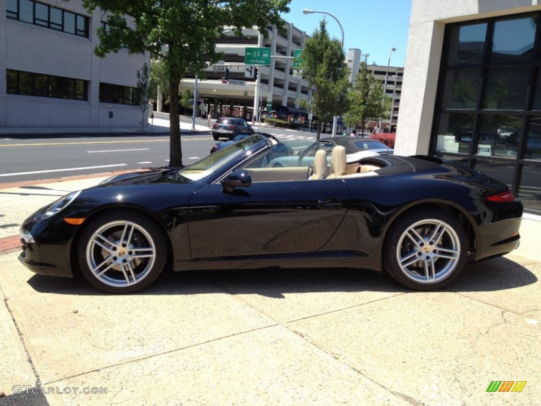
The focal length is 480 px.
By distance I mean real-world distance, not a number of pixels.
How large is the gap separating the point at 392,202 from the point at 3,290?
3.25m

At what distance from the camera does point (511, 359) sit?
2.94m

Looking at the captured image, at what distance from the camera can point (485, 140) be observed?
26.9ft

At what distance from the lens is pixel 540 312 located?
3721 mm

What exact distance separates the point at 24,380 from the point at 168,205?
1.61 meters

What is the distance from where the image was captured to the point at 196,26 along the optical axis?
12586 mm

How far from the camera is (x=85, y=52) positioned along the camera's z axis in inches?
1341

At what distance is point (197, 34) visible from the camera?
12.6 metres

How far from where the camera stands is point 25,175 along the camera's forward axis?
11.8m

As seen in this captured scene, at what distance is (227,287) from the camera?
4102mm

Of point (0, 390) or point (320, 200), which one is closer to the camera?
point (0, 390)

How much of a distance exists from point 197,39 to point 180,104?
212ft

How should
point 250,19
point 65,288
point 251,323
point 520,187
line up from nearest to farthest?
point 251,323 < point 65,288 < point 520,187 < point 250,19

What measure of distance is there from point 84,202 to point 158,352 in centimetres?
148

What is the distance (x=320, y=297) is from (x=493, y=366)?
140 cm

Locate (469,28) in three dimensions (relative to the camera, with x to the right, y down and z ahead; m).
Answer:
(3.43, -3.00, 8.27)

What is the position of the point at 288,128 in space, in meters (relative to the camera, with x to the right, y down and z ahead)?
(2.66, -11.14, 72.19)

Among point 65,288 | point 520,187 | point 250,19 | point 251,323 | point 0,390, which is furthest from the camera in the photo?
point 250,19

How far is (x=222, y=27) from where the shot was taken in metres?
14.6

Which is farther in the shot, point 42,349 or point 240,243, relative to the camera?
point 240,243

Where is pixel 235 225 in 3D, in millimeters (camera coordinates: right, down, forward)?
(-282, 181, 3865)

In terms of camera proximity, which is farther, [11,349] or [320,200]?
[320,200]

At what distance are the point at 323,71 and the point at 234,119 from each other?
11.8 m
